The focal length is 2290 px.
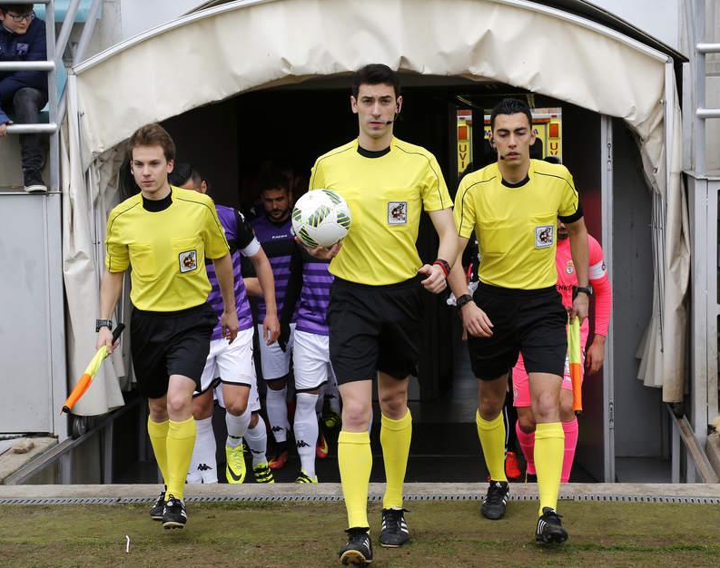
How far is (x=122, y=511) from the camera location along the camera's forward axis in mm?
11500

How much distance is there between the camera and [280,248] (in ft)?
51.5

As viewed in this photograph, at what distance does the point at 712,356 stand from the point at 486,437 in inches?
146

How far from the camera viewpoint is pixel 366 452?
31.2ft

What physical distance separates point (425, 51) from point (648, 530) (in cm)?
539

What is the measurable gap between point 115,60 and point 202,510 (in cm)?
448

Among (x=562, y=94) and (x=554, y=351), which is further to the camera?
(x=562, y=94)

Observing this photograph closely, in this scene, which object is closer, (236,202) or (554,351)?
(554,351)

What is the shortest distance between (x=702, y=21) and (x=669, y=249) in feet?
4.88

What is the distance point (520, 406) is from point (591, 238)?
1.13 metres

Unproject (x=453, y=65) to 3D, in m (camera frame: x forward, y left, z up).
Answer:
(14.99, -0.61, 1.43)

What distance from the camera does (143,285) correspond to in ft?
35.8

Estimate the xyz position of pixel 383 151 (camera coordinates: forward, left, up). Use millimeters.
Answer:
(9961, -103, 578)

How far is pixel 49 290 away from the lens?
14.9m

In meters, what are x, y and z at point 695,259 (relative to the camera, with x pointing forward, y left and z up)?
(14.72, -2.15, 0.16)

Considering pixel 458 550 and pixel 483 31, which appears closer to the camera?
pixel 458 550

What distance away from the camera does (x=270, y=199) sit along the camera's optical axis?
612 inches

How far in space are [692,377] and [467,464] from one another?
2924mm

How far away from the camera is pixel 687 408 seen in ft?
50.5

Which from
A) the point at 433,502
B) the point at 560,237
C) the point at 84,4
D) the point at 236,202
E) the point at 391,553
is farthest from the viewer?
the point at 236,202

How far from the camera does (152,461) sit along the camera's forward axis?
18.0 m

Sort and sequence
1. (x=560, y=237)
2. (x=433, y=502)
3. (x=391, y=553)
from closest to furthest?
1. (x=391, y=553)
2. (x=433, y=502)
3. (x=560, y=237)

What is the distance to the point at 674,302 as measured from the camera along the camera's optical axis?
1494 cm
